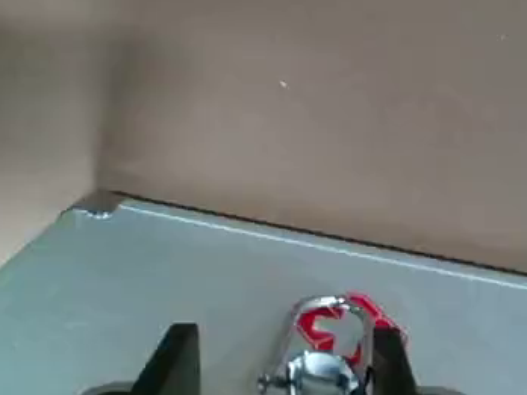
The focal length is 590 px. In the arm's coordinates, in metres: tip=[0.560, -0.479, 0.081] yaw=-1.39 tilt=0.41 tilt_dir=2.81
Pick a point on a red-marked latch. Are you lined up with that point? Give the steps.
Red-marked latch: pixel (318, 374)
Going straight down, the gripper lands at: (286, 354)
Gap right in the picture ≈ 0.008 m
Gap up in the picture ≈ -0.004 m
Picture right, in the arm's axes = (cos(yaw), sin(yaw)) = (cos(-1.39), sin(-1.39)) = (0.180, -0.984)
Picture up, in the arm's axes = (-sin(yaw), cos(yaw)) = (0.984, 0.180)
Move = gap right · picture right + gap up · picture up = 0.008 · (0.180, -0.984) + (-0.004) · (0.984, 0.180) = (-0.002, -0.009) m
Target = tip + move = (0.560, -0.479) + (-0.002, -0.009) = (0.558, -0.488) m
Distance to move = √((-0.002)² + (-0.009)²) = 0.009 m
Lined up (within 0.02 m)? 0.009 < 0.02, so yes
